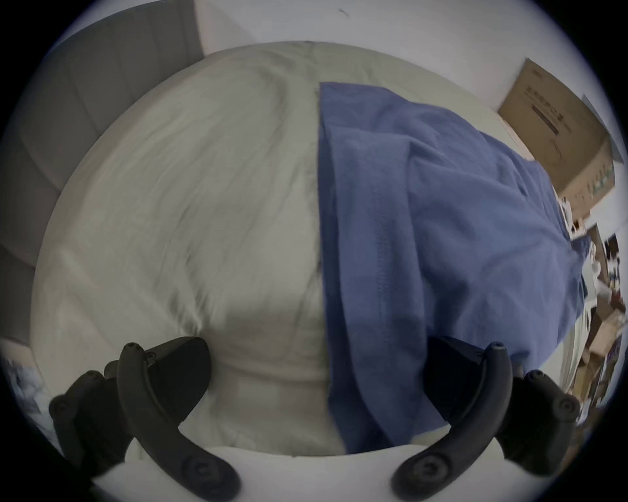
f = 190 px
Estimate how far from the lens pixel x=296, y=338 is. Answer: 70 millimeters
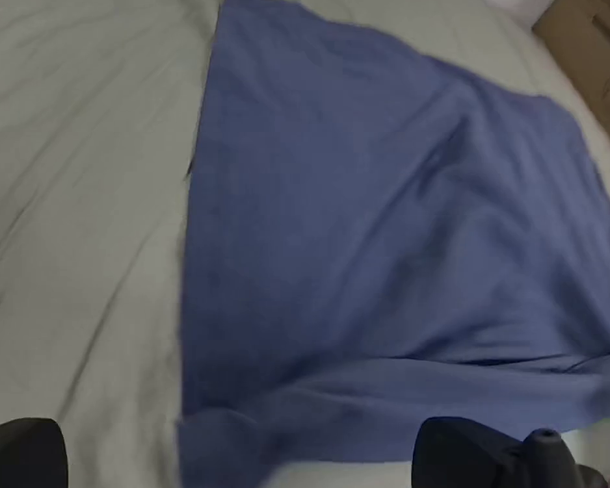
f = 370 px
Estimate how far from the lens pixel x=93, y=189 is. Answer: 175 millimeters
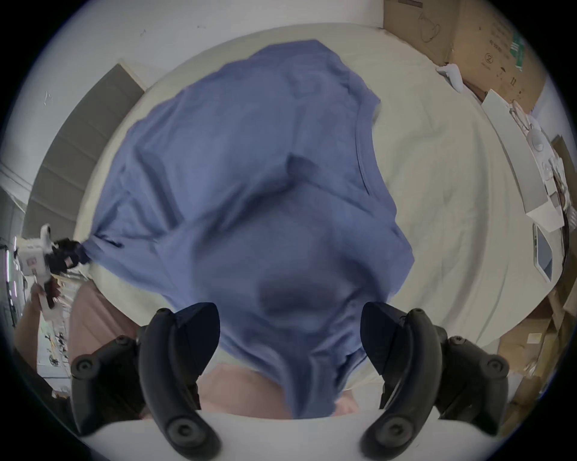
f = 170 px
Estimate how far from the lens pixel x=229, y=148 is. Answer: 168 millimeters
